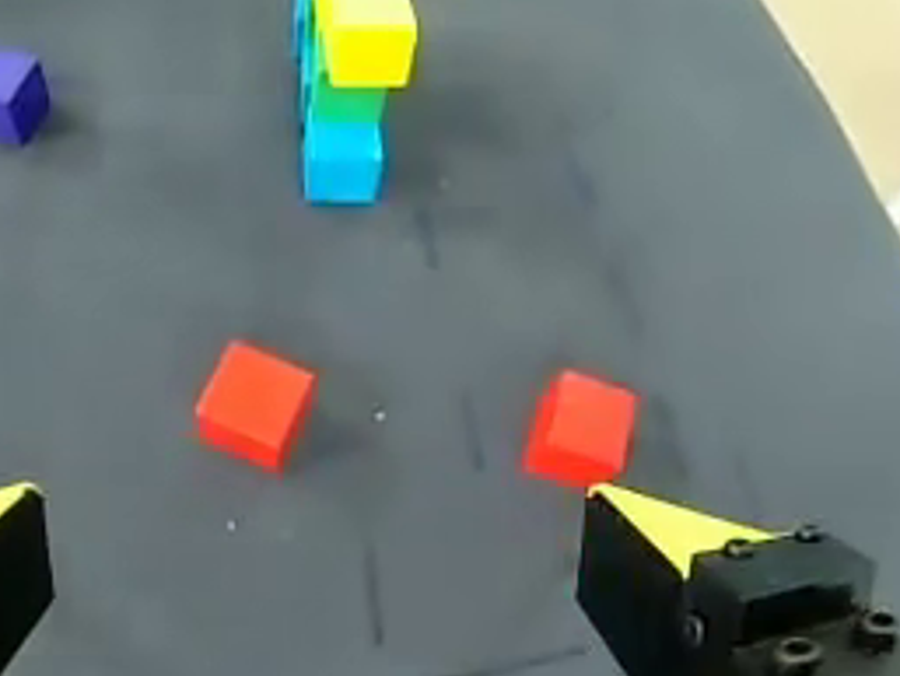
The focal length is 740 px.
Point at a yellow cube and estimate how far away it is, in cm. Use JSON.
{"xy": [369, 33], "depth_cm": 25.7}
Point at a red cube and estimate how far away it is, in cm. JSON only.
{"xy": [253, 404], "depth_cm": 23.7}
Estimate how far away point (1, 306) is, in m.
0.278
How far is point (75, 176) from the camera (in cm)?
31.7
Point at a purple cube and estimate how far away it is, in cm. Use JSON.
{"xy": [5, 96], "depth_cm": 30.1}
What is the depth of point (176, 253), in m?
0.300
